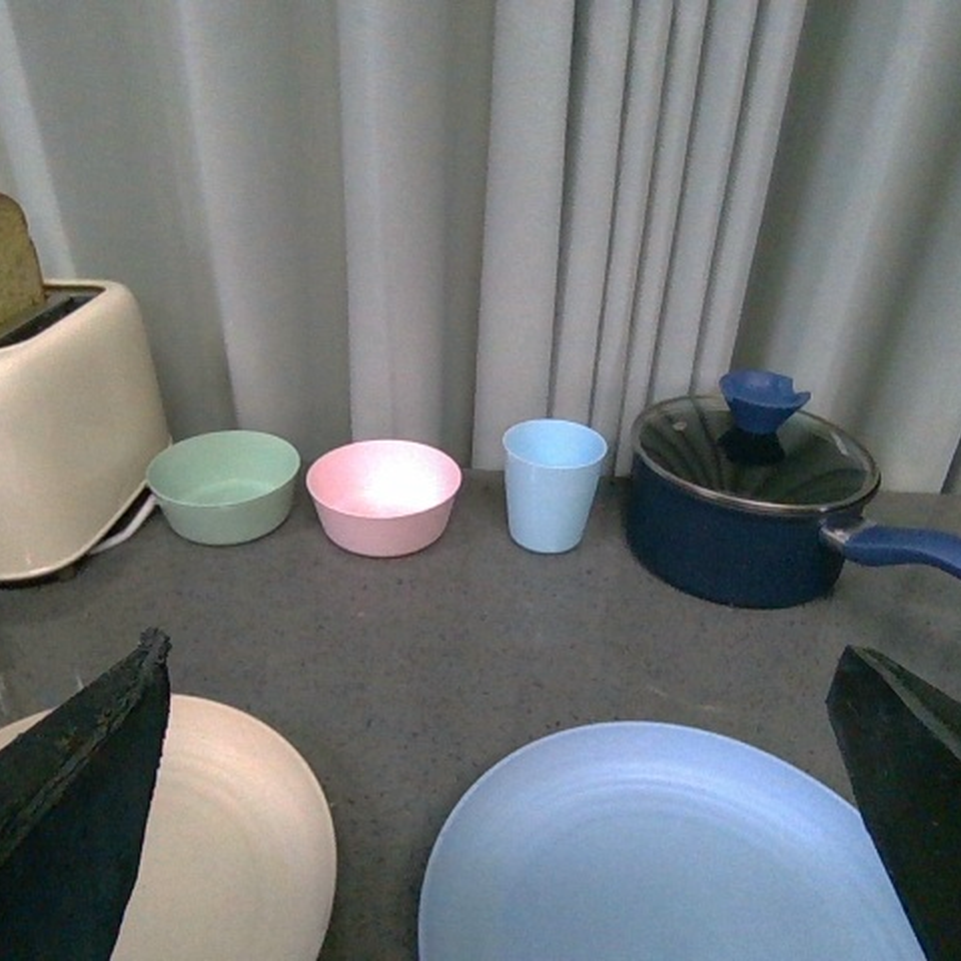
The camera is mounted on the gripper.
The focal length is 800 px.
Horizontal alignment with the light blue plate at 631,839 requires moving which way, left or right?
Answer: right
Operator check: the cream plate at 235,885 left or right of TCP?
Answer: left
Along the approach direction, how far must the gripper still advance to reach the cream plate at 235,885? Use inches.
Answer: 5.8 in
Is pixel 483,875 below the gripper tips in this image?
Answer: yes
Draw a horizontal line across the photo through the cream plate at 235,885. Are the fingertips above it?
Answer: yes
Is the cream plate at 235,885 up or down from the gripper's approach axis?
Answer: down
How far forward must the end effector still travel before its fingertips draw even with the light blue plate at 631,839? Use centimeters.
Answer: 17.4 cm
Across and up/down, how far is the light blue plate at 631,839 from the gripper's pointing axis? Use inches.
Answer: 3.5 in right, 10.7 in down
